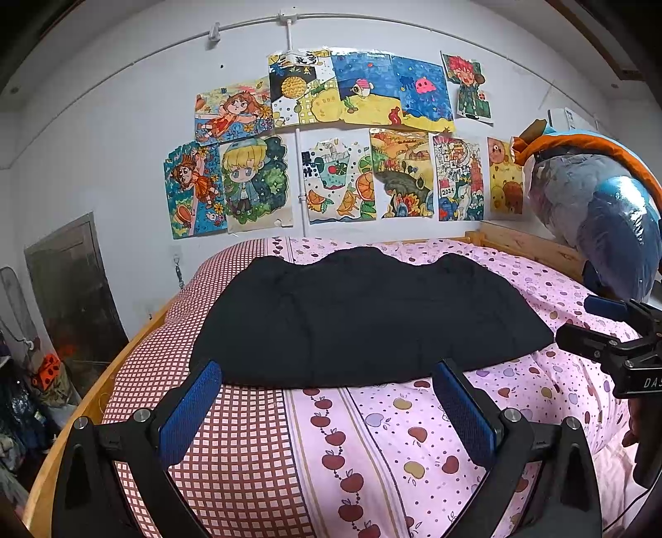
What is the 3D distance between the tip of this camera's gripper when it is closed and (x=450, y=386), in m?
0.065

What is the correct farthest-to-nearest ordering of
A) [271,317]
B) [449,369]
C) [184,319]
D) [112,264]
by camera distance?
[112,264] → [184,319] → [271,317] → [449,369]

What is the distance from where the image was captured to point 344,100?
76.7 cm

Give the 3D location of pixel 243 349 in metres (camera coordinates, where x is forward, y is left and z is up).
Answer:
(0.269, 0.093, -0.069)

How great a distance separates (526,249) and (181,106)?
1.408 meters

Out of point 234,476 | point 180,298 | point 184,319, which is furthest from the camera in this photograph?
point 180,298

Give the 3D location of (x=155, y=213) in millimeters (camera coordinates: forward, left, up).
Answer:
(841, 700, 303)

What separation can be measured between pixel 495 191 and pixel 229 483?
52.36 inches

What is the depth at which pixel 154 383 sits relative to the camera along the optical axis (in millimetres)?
260

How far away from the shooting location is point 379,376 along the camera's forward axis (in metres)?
0.279

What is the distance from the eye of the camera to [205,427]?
210 millimetres

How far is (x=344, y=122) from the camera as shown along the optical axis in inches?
31.69

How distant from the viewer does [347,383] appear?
0.918 ft

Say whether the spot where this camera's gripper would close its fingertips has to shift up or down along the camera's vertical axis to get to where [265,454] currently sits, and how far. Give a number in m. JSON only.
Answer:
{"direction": "down", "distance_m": 0.114}

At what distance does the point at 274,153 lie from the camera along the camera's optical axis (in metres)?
0.825

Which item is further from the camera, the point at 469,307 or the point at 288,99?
the point at 288,99

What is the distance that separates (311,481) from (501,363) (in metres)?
0.296

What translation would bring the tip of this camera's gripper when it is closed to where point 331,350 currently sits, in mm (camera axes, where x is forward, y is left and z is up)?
(142, -5, -34)

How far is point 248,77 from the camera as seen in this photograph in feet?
2.287

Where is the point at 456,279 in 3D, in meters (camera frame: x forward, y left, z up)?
(0.422, -0.234, 0.015)

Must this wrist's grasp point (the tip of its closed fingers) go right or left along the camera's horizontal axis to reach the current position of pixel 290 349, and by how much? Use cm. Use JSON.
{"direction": "left", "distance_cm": 3.9}

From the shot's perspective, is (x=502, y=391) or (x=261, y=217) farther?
(x=261, y=217)

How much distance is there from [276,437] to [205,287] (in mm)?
394

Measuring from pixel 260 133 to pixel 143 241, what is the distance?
65.9cm

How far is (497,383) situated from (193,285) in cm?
60.3

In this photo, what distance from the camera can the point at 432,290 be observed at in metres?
0.358

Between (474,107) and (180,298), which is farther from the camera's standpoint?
(474,107)
